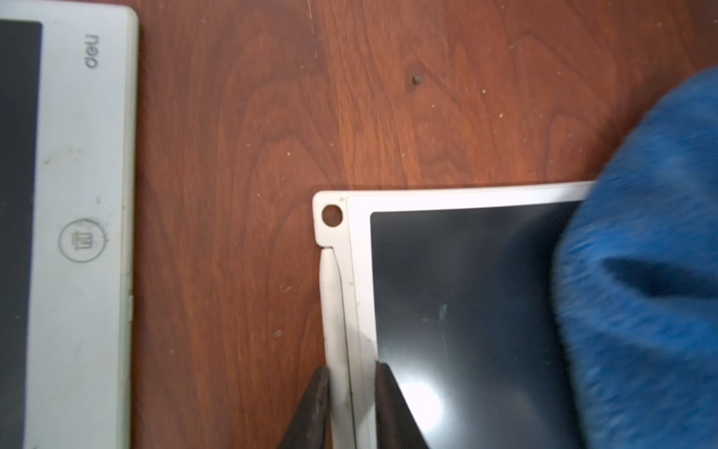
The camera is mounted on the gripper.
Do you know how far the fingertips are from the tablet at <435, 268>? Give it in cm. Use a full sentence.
The tablet at <435, 268> lies roughly 4.9 cm from the fingertips.
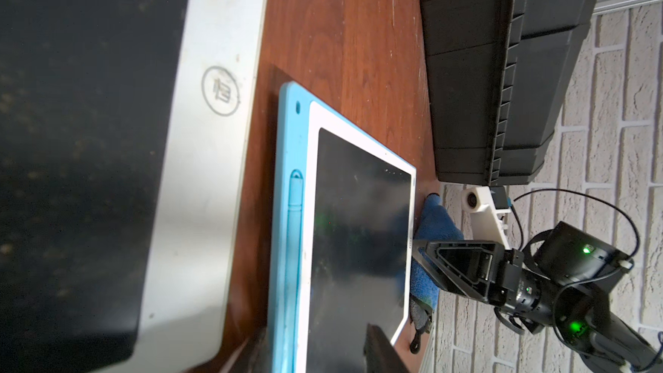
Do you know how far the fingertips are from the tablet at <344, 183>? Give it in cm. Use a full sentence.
The tablet at <344, 183> lies roughly 7.6 cm from the fingertips.
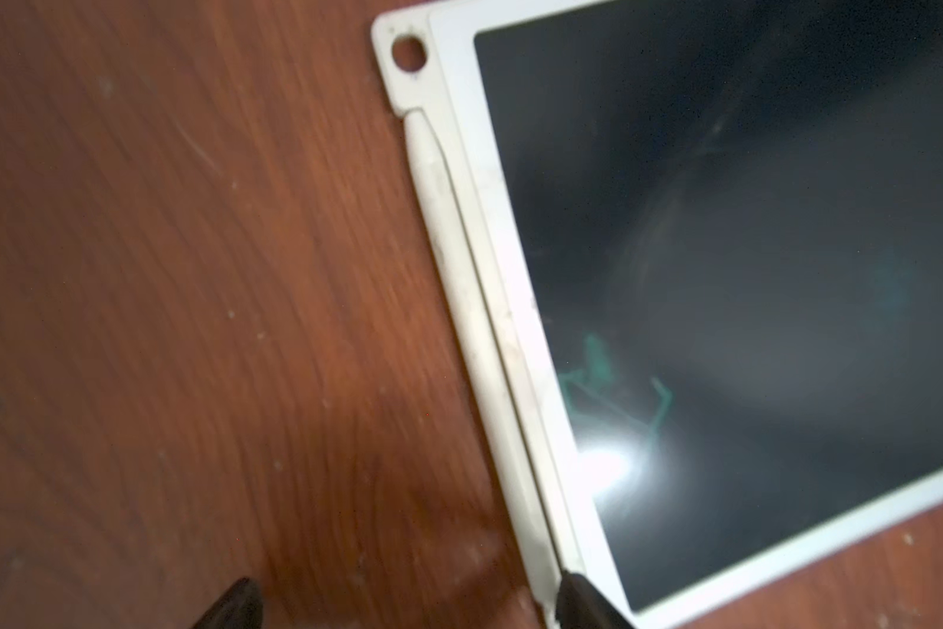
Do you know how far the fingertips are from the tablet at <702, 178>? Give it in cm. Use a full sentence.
The tablet at <702, 178> lies roughly 12.2 cm from the fingertips.
